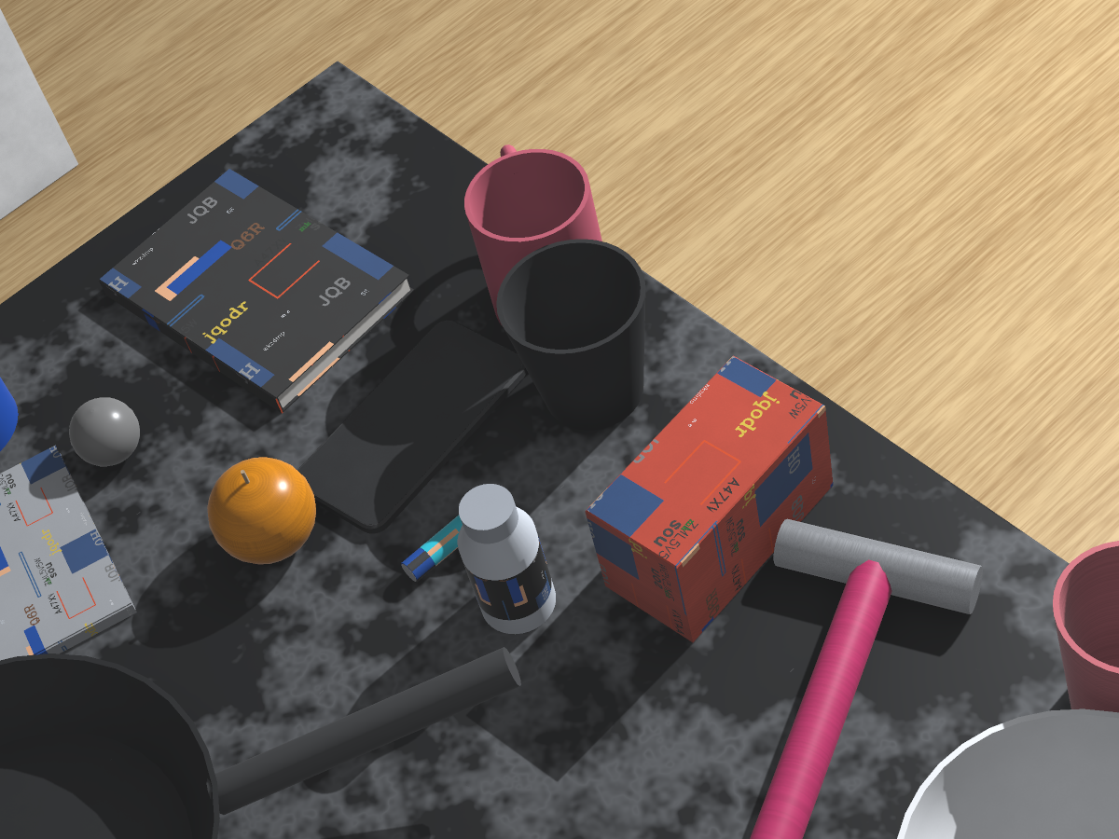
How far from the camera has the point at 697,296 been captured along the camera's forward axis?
2.395 m

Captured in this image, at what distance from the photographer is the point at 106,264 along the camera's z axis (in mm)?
1346

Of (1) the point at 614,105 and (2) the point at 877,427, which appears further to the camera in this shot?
(1) the point at 614,105

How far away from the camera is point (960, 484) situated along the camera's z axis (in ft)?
7.109

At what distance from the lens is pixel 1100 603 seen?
1.000m

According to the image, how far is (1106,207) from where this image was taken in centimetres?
237.3

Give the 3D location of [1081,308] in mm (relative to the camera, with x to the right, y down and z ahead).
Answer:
(603, -129, 2287)

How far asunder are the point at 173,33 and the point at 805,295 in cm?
107.2

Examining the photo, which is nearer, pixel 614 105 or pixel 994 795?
pixel 994 795

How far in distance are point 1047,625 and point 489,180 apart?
42.7cm

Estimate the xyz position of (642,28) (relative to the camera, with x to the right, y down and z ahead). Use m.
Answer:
(0.113, -0.535, 2.707)

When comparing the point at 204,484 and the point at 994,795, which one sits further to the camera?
the point at 204,484

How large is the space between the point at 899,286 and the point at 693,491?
4.440 feet

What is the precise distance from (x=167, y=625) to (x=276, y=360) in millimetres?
189

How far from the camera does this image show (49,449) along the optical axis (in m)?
1.239

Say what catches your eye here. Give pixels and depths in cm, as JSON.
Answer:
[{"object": "ball", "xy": [103, 432], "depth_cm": 120.3}, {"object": "hammer", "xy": [847, 649], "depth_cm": 104.0}]

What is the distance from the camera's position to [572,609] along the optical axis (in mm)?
1114

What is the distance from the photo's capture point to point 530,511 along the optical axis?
1.160m
